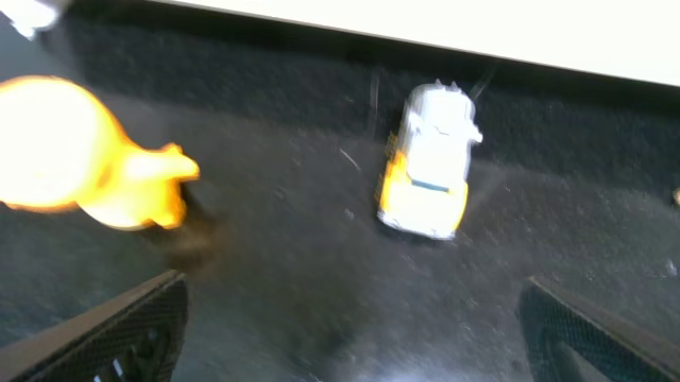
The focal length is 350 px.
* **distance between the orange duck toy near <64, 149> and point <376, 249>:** 0.21 m
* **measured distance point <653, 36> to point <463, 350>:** 0.25 m
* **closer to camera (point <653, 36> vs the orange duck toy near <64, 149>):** The orange duck toy near <64, 149>
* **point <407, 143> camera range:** 0.25 m
